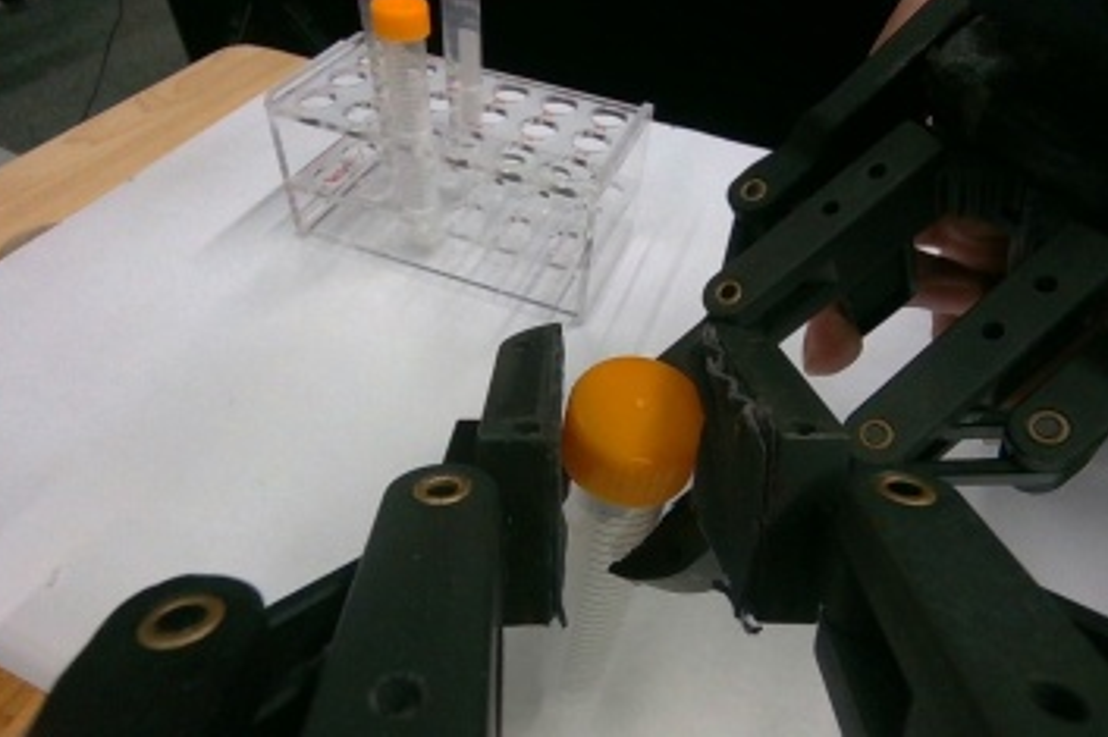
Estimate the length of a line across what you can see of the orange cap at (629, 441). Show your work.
Real size ≈ 1.9 cm
Opposite edges: (620, 502), (643, 359)
Size in the image = √((643 − 620)² + (502 − 359)²) = 145 px
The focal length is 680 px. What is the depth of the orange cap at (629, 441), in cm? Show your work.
Distance from the camera = focal length × real size ÷ size in the image = 680 × 1.9 ÷ 145 = 8.9 cm
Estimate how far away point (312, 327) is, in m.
0.301
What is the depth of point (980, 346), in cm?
10.3
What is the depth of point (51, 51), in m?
1.686
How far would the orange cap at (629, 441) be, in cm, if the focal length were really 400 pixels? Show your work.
Distance from the camera = focal length × real size ÷ size in the image = 400 × 1.9 ÷ 145 = 5.2 cm
